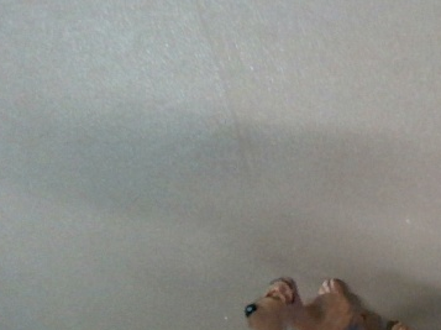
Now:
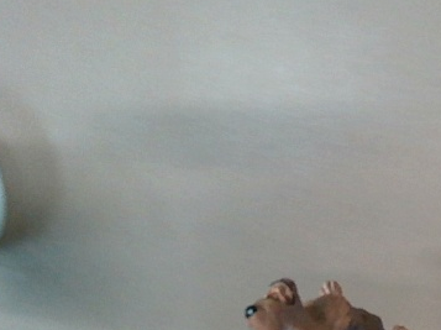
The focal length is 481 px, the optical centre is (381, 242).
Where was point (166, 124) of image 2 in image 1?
out of view
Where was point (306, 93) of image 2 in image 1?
out of view
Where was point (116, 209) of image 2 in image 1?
out of view
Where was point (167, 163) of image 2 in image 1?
out of view
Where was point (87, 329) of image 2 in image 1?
out of view
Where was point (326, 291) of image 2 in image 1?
moved
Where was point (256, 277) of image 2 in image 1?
out of view
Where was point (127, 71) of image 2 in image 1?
out of view
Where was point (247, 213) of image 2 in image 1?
out of view
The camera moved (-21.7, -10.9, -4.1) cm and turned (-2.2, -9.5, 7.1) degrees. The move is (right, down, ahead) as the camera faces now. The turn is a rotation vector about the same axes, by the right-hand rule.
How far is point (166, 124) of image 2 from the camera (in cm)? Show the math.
In image 1: out of view, so can't triangulate
Estimated depth: about 27.4 cm
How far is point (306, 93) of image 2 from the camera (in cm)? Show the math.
In image 1: out of view, so can't triangulate
Estimated depth: about 24.5 cm
